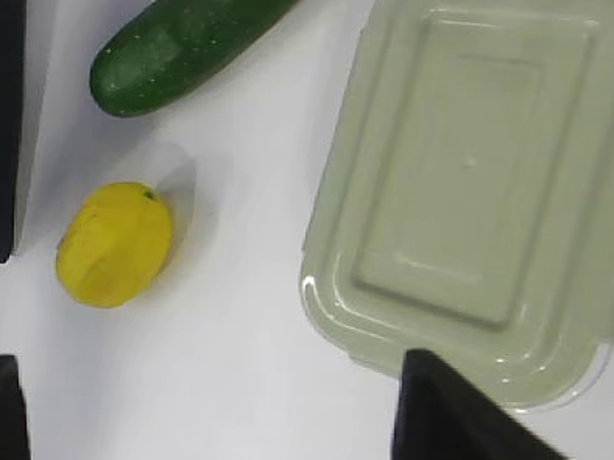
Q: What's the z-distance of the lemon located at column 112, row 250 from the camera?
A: 35.7 centimeters.
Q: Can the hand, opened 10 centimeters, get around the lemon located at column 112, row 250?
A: Yes.
